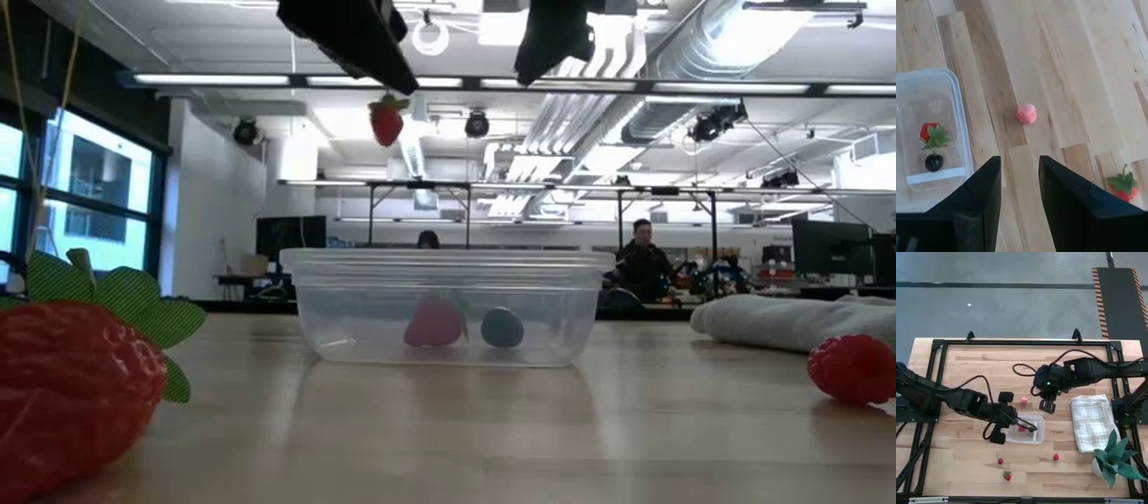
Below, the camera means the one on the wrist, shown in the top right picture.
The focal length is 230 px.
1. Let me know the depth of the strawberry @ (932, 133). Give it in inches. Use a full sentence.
In this image, the depth of the strawberry @ (932, 133) is roughly 11.8 in.
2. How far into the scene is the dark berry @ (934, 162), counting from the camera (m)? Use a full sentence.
The distance between the lens and the dark berry @ (934, 162) is 0.308 m.
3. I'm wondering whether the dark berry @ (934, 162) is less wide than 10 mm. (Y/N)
N
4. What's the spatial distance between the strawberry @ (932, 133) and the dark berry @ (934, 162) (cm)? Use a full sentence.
The direct distance between the strawberry @ (932, 133) and the dark berry @ (934, 162) works out to 4.1 cm.
